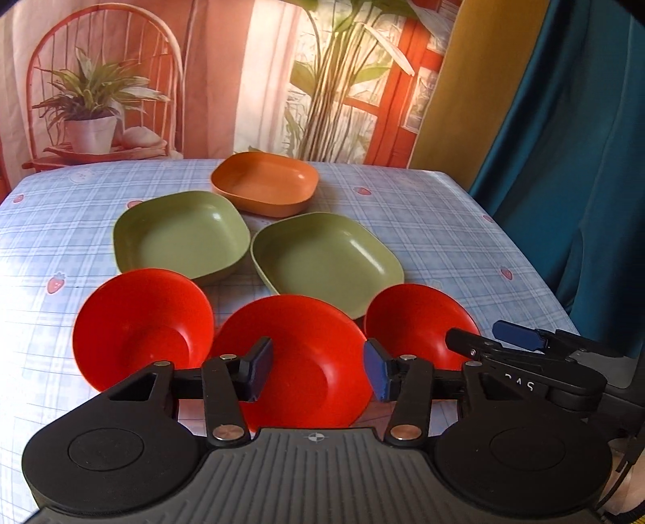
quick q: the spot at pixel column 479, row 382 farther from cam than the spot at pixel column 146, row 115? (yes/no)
no

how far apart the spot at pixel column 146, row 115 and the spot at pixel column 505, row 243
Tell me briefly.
Around 73.5 cm, point to point.

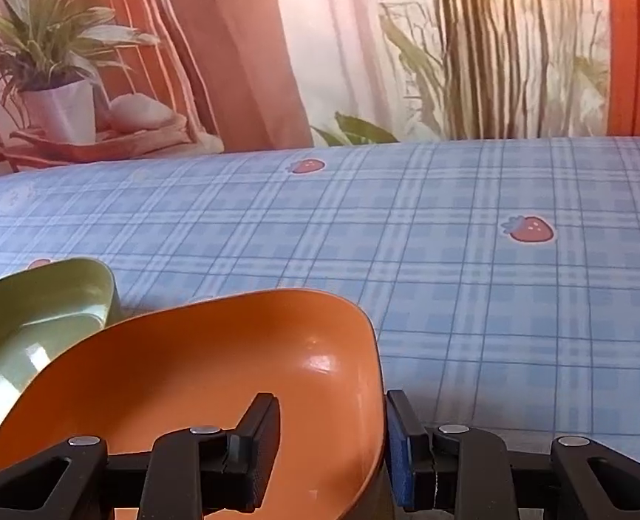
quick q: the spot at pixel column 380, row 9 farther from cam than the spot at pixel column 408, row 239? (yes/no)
yes

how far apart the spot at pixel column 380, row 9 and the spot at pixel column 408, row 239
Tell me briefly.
Around 22.3 cm, point to point.

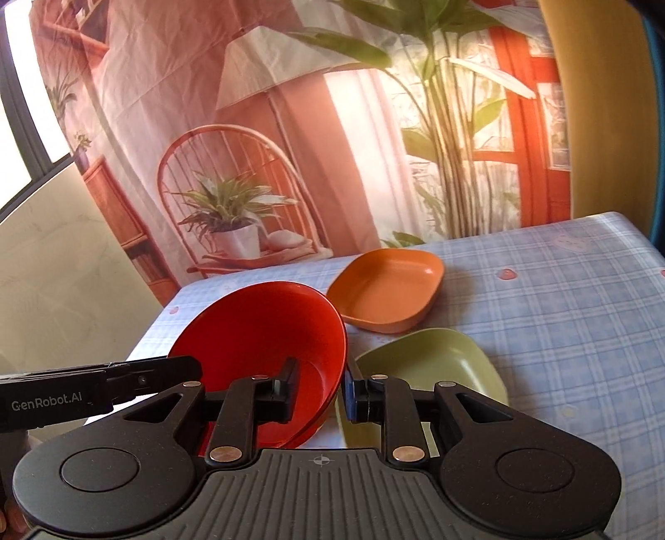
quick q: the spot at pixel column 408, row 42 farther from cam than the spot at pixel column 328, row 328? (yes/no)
yes

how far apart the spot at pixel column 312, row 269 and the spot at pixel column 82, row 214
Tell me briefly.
Around 95.5 cm, point to point.

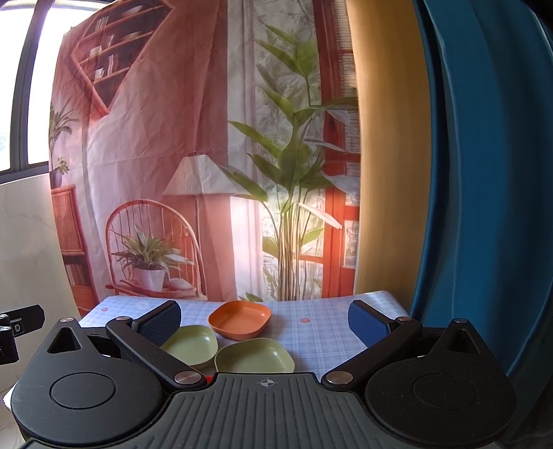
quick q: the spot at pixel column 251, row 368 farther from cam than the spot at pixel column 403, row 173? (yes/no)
no

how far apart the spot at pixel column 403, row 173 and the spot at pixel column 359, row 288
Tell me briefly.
Around 40.5 cm, point to point.

